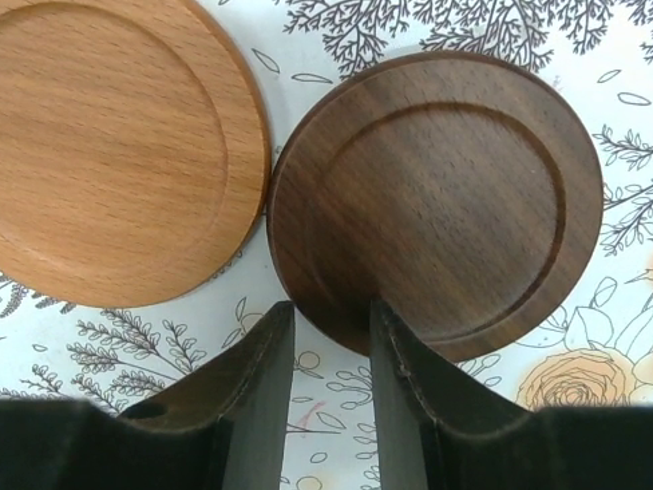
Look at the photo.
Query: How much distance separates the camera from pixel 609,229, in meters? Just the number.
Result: 0.148
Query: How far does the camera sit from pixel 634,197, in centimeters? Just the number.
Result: 14.4
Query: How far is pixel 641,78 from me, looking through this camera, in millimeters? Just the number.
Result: 131
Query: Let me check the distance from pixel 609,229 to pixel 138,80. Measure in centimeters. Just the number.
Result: 13.2
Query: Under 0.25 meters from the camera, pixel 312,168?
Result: yes
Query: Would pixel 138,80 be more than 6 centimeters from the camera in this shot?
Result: yes
